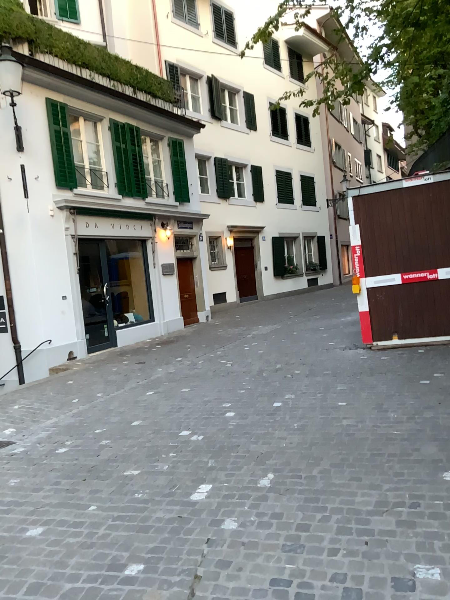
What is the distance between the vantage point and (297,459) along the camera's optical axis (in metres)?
3.64

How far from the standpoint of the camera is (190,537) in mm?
2695

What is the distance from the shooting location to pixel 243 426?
459 centimetres

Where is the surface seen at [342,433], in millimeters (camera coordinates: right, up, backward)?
(964, -1144, -4074)

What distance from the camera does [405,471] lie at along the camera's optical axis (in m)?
3.22

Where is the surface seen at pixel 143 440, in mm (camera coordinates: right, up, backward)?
(-726, -1320, -4477)

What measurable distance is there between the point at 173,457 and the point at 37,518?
1146 mm

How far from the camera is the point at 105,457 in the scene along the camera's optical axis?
4.15 metres

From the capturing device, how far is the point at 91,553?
8.71 feet

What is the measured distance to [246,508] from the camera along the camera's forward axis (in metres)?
2.93

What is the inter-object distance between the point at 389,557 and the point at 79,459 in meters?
2.71

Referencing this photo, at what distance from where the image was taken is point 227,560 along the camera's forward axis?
2447 mm

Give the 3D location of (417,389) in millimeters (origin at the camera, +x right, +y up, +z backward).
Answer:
(1873, -927, -4840)

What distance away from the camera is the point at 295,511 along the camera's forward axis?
2.84m
